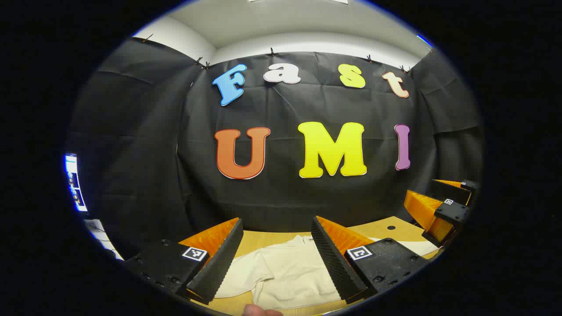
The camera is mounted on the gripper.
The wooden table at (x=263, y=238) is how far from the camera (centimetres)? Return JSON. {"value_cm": 56.1}
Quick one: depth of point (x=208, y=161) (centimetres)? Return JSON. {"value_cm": 68.5}
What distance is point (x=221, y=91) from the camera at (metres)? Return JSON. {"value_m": 0.707}
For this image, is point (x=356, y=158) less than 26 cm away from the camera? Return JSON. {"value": false}
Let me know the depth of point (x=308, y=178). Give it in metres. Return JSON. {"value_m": 0.650}
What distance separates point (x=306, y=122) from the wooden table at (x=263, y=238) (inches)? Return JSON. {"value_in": 26.6}
